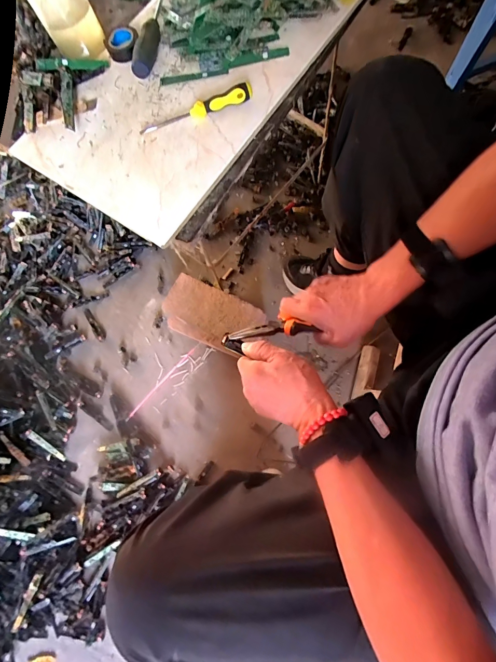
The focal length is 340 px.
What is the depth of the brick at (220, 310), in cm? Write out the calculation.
Edge pixels: (173, 283), (263, 324)
Actual size ≈ 23.3 cm
Size in the image = sqrt((263 - 173)^2 + (324 - 283)^2) = 99 px
Depth = focal length * actual size / size in the image = 340 * 23.3 / 99 = 80.0 cm
